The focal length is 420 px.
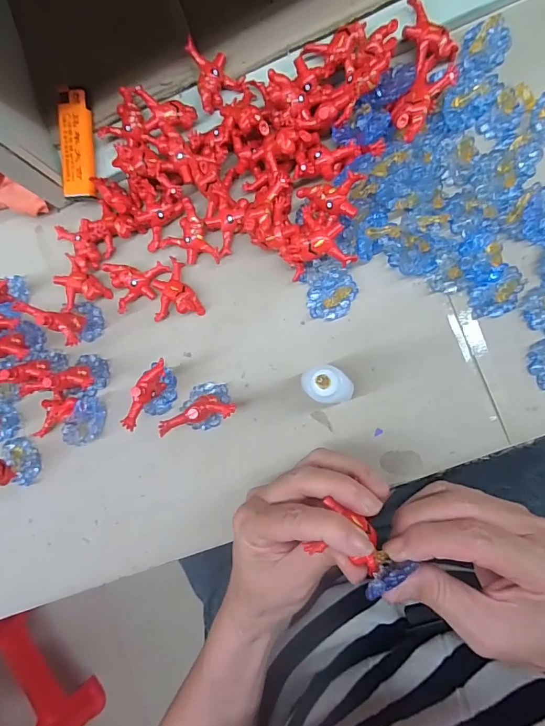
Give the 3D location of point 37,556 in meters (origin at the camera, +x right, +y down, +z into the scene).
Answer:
(-0.186, 0.153, 0.330)

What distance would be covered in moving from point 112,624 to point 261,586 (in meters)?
1.133

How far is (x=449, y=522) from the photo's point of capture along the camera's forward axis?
0.198 metres

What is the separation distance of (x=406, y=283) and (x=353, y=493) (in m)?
0.158

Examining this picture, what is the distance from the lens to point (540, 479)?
0.389 m

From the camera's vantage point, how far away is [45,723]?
2.980ft

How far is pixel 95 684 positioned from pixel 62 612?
0.192 meters

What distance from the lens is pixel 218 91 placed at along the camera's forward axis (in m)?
0.303

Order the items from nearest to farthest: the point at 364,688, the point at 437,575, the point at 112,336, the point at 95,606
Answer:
the point at 437,575, the point at 364,688, the point at 112,336, the point at 95,606

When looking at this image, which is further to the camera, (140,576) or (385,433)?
(140,576)

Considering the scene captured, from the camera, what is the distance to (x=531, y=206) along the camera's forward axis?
271 mm

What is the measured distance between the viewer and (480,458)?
0.932 feet

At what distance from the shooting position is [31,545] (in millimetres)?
330

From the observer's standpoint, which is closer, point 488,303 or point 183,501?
point 488,303

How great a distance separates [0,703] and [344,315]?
1.476m

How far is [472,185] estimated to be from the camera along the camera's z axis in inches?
11.19

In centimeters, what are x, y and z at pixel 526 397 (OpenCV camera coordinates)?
(17.1, 2.3, 27.9)

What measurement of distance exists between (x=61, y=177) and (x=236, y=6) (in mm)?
182

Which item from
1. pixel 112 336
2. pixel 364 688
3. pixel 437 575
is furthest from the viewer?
pixel 112 336

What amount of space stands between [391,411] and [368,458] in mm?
37

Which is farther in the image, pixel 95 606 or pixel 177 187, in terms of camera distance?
pixel 95 606

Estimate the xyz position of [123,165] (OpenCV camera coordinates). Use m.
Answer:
(-0.105, -0.140, 0.293)

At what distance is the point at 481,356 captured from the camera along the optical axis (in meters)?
0.285
